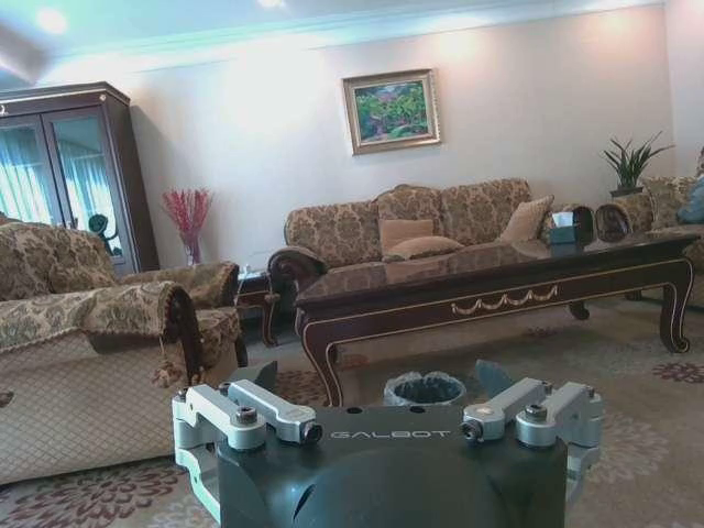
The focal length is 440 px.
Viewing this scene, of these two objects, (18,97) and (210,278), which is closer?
(210,278)

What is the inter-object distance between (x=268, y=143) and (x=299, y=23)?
3.360 ft

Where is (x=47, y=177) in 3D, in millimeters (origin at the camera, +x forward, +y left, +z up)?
(3193, 2275, 684)

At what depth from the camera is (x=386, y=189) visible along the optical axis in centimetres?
380.3

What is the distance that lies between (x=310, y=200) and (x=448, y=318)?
90.06 inches

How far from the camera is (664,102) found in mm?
3913

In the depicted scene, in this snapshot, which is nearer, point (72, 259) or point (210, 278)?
point (72, 259)

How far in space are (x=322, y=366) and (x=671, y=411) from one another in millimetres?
1206

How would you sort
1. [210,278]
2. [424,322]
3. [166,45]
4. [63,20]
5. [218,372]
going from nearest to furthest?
[424,322] < [218,372] < [210,278] < [63,20] < [166,45]

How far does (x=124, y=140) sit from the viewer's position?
11.046ft

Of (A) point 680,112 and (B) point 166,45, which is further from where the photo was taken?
(A) point 680,112

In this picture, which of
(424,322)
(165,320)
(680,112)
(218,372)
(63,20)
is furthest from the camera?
(680,112)

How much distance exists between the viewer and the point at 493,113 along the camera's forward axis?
3.810 m

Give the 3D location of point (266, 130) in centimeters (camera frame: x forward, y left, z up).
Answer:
(367.9, 74.0, 118.5)

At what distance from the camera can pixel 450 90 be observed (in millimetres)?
3768

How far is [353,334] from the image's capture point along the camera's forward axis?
1.720 metres

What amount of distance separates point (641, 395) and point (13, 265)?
2337 millimetres

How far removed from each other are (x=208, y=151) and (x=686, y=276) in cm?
337.7

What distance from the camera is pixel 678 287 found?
1.829m

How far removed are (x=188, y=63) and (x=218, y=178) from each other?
974 mm

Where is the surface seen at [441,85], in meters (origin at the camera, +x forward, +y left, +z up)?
(3.759, -0.765, 1.606)

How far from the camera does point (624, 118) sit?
3893 millimetres

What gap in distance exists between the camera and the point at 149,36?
3.476 m
